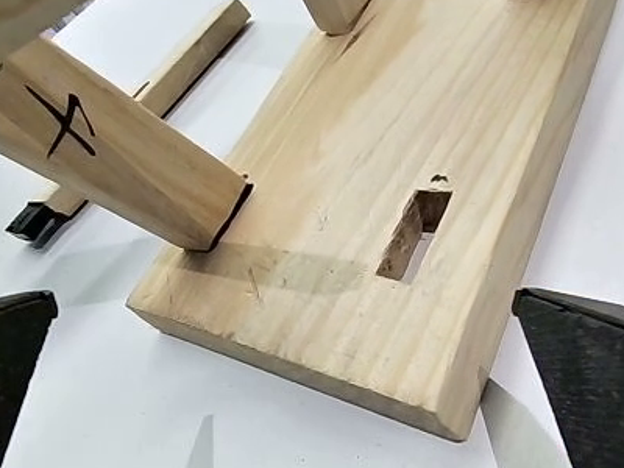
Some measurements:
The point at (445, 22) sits 21.0 centimeters from the camera.
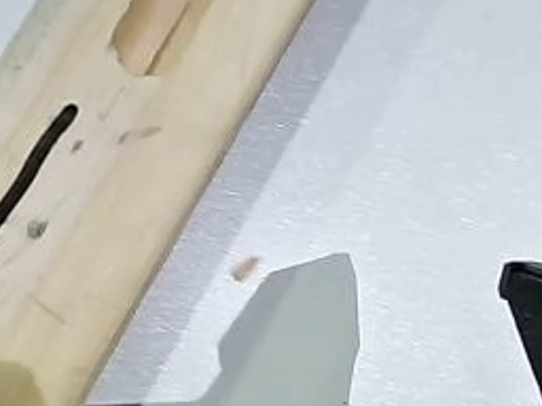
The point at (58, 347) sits 8.7 centimeters from the camera.
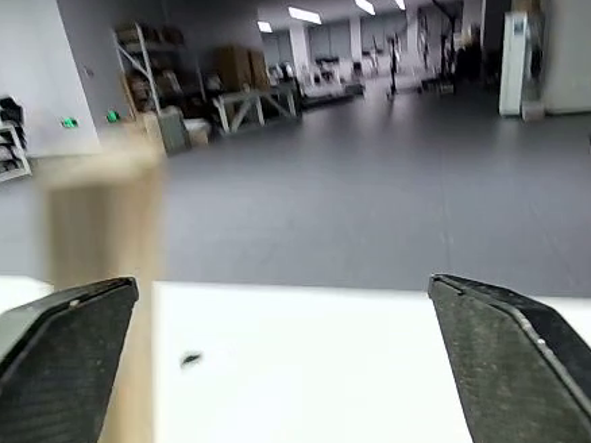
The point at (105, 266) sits 10.5 centimeters from the camera.
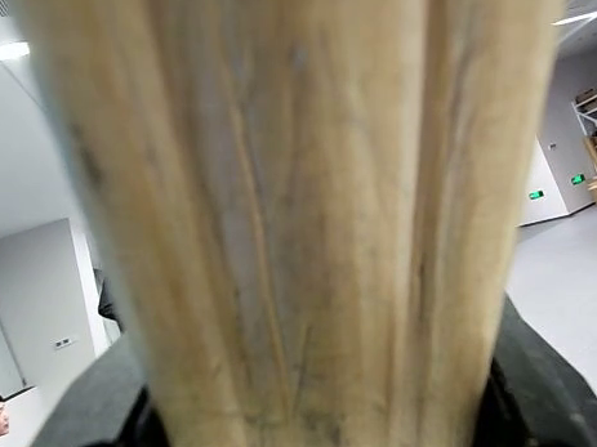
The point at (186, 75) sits 4.3 centimeters from the camera.
